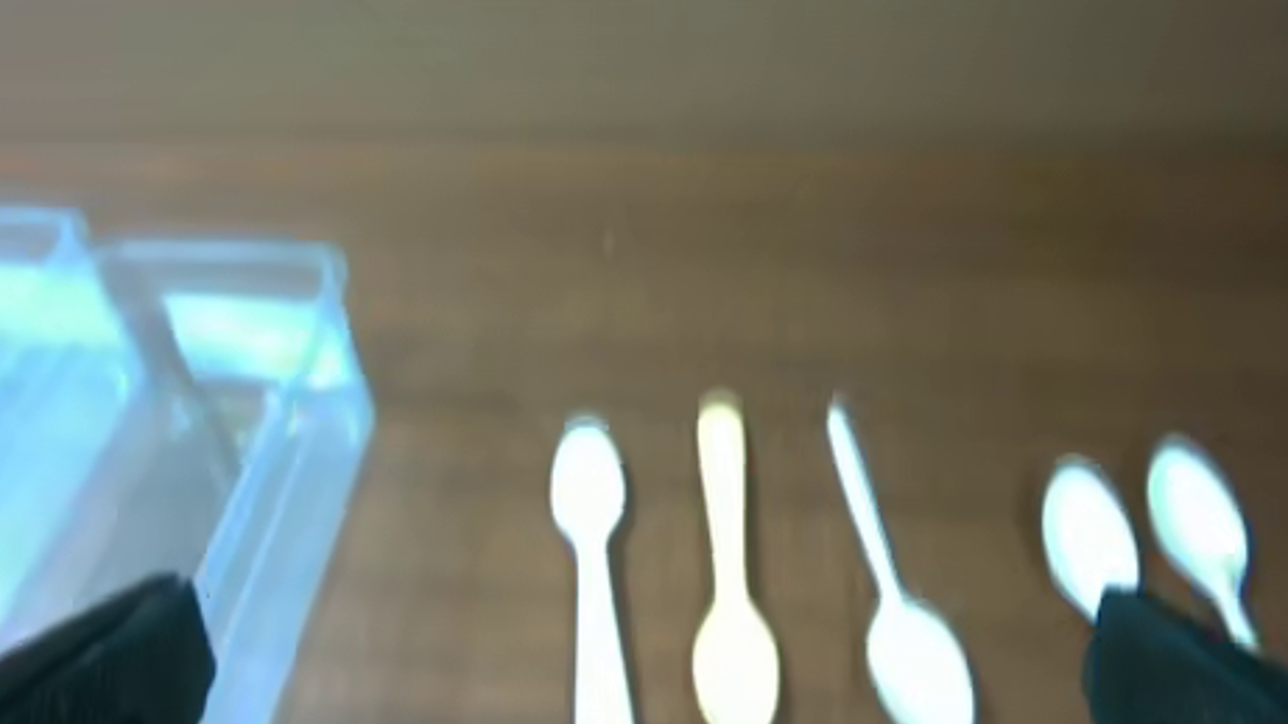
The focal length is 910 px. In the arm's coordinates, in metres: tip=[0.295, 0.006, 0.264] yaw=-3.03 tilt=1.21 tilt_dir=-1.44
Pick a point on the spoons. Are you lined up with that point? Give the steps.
Spoons: pixel (727, 577)
Where the gripper would land, going straight down: below the picture
Gap right in the picture ≈ 0.027 m
Gap up in the picture ≈ 0.148 m
Picture right, in the arm's axes = (cos(yaw), sin(yaw)) = (cos(-3.03), sin(-3.03)) = (-0.994, -0.111)
Picture up, in the arm's axes = (-sin(yaw), cos(yaw)) = (0.111, -0.994)
Move = gap right * picture right + gap up * picture up = 0.027 * (-0.994, -0.111) + 0.148 * (0.111, -0.994) = (-0.010, -0.150) m
Goal = tip + move = (0.295, 0.006) + (-0.010, -0.150) = (0.285, -0.144) m
Length of the move = sqrt((-0.010)^2 + (-0.150)^2) = 0.150 m
Lined up (within 0.02 m)? 0.150 >= 0.02, so no
